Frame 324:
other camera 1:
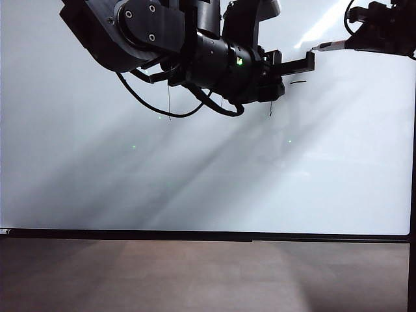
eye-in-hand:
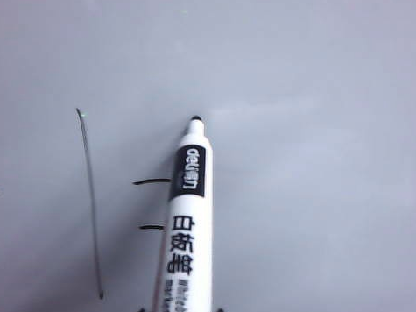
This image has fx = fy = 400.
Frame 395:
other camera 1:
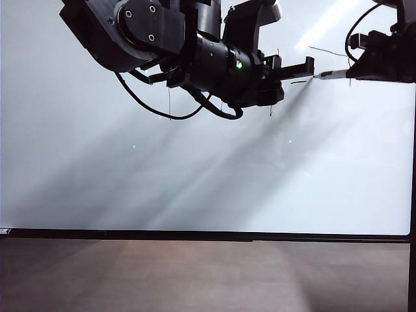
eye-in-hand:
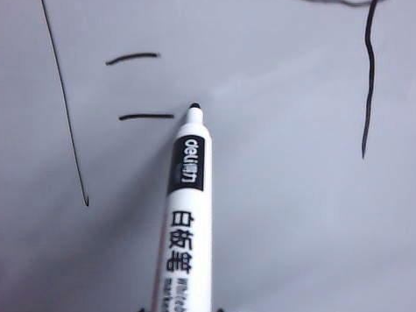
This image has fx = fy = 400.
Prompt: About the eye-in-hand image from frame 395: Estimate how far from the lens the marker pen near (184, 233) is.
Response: 0.109 metres.

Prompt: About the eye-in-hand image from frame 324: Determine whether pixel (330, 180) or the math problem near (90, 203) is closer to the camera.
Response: Looks like pixel (330, 180).

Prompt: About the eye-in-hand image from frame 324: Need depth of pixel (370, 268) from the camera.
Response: The camera is 0.176 metres from pixel (370, 268).

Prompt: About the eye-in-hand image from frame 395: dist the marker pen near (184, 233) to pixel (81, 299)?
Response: About 0.230 metres, straight-line.

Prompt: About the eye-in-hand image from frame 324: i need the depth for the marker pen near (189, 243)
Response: The camera is 0.107 metres from the marker pen near (189, 243).

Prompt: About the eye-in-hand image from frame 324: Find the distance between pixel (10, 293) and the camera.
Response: It's about 0.291 metres away.

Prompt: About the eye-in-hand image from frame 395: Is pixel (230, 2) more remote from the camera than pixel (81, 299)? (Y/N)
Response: N

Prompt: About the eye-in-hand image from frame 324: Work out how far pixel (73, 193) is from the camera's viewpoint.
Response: Maybe 0.226 metres.

